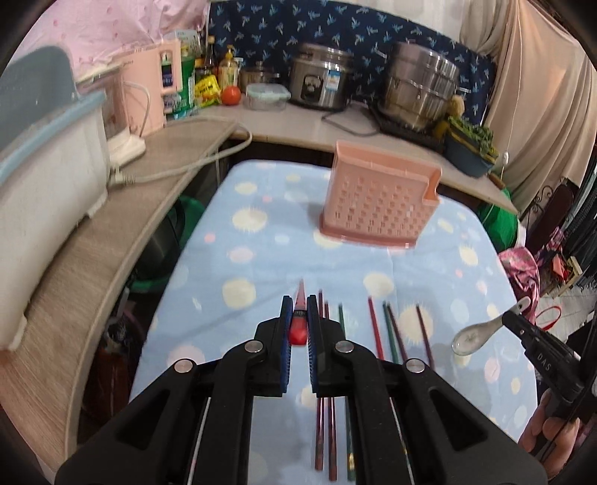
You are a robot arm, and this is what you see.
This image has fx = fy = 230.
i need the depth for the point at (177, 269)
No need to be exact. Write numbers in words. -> Three hundred four millimetres
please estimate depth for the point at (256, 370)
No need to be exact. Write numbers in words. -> Seventy millimetres
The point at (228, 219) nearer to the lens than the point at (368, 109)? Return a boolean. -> True
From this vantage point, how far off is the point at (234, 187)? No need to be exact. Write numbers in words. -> Four hundred forty-eight millimetres
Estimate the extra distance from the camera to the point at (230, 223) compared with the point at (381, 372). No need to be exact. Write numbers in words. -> Three hundred fourteen millimetres
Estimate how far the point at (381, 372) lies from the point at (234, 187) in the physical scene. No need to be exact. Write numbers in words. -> Four hundred forty-three millimetres
